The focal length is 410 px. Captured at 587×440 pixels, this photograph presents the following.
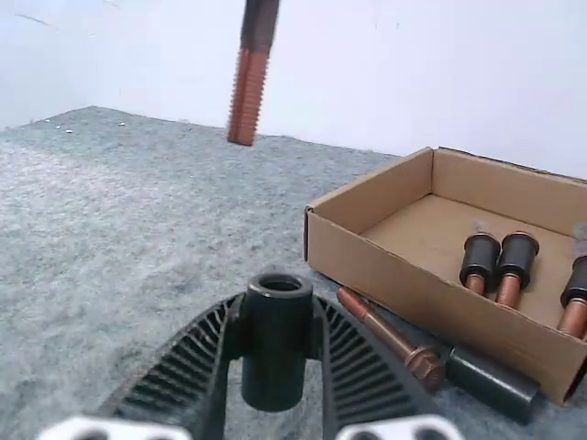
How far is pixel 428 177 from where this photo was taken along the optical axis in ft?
1.093

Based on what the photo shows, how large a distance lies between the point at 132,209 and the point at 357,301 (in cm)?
21.3

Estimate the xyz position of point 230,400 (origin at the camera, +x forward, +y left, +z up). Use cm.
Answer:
(18.5, 3.2, -8.0)

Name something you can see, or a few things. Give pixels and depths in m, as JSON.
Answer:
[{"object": "loose bolt", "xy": [390, 335], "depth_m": 0.200}, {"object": "loose black sleeve", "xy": [491, 386], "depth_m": 0.175}, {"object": "upright black sleeve", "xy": [274, 344], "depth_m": 0.113}]

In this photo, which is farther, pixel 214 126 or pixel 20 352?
pixel 214 126

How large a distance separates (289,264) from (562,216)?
0.189 m

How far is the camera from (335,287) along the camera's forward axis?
0.816 ft

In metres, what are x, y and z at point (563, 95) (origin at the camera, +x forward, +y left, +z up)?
(0.347, -0.218, 0.105)

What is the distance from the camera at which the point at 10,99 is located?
0.732 metres

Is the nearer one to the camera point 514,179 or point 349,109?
point 514,179

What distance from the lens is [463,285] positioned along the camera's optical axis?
0.803 feet

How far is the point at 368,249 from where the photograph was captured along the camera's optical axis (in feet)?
0.732

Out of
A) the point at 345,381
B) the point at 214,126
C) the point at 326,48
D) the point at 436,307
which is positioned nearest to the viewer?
the point at 345,381

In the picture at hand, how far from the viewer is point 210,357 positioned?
93mm

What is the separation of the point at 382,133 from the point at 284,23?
15.4 centimetres

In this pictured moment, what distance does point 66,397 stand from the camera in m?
0.187

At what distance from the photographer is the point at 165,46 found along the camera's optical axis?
0.520 m

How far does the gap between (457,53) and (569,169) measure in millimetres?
143
